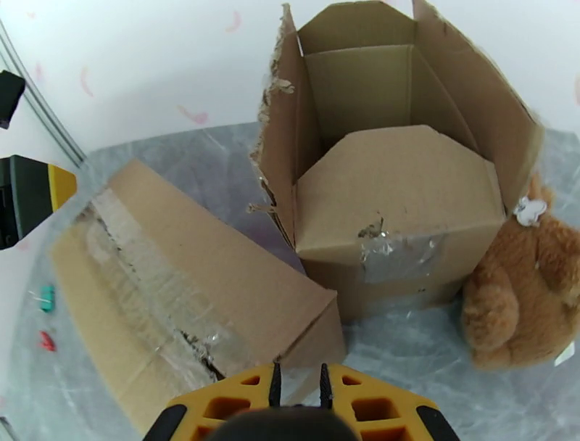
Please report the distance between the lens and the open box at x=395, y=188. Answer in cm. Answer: 16.5 centimetres.
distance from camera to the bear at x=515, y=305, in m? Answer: 0.164 metres.
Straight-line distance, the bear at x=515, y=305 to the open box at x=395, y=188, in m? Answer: 0.122 metres.
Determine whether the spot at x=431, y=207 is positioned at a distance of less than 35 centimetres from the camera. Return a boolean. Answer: True
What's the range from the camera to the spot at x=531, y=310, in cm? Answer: 17.6 centimetres.
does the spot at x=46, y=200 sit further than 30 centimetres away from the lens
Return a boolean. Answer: False
